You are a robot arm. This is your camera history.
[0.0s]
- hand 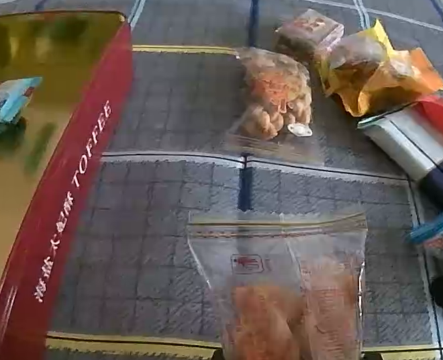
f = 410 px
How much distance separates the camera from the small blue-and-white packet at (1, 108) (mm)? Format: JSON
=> {"result_mm": 229}
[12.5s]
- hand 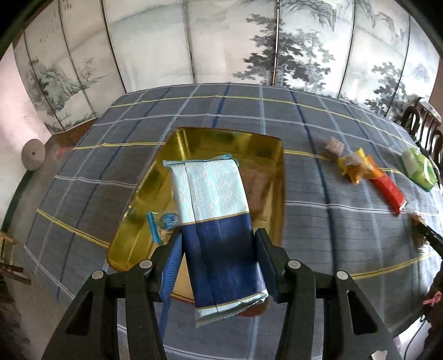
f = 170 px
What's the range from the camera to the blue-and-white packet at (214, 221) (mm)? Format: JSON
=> {"result_mm": 108}
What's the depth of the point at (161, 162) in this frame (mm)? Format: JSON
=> {"result_mm": 245}
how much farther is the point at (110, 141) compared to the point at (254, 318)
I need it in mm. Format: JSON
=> {"result_mm": 207}
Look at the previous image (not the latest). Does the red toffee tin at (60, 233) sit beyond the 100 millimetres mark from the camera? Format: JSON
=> {"result": true}
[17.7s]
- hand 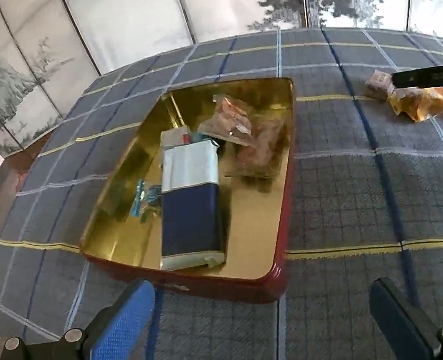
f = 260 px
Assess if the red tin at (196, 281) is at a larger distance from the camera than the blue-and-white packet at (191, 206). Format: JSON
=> {"result": false}
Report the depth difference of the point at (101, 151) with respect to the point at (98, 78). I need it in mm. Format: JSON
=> {"result_mm": -308}
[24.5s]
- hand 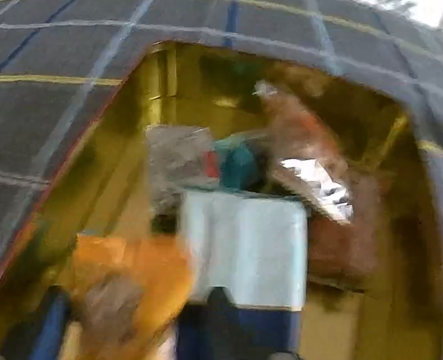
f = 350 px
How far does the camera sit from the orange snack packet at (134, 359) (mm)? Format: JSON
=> {"result_mm": 95}
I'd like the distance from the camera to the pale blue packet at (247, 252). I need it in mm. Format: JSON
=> {"result_mm": 138}
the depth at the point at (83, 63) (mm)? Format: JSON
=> {"result_mm": 278}
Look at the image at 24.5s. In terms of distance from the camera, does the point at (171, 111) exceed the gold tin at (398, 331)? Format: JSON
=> {"result": true}
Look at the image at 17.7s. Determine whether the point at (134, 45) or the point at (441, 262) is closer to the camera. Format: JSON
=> {"result": "point at (441, 262)"}
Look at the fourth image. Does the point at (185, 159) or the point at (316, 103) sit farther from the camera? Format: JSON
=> {"result": "point at (316, 103)"}
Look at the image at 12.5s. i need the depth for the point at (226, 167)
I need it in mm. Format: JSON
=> {"result_mm": 123}
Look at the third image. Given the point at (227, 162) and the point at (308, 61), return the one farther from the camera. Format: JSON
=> {"result": "point at (308, 61)"}
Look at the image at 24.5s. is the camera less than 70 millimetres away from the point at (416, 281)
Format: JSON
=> {"result": false}
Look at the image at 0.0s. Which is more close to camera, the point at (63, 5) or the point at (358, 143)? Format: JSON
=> {"result": "point at (358, 143)"}
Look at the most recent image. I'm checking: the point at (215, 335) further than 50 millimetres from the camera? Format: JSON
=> {"result": true}
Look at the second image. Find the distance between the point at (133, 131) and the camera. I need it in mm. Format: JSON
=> {"result_mm": 370}
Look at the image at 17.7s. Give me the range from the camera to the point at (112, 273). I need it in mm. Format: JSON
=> {"result_mm": 211}
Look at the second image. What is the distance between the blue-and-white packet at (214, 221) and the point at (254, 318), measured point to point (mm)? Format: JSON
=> {"result_mm": 138}
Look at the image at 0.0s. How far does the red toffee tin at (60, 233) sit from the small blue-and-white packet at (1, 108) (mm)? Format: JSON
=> {"result_mm": 99}
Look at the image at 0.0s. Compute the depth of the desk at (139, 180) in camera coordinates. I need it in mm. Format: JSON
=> {"result_mm": 232}
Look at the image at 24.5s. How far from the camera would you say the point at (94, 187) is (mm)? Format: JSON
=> {"result_mm": 176}
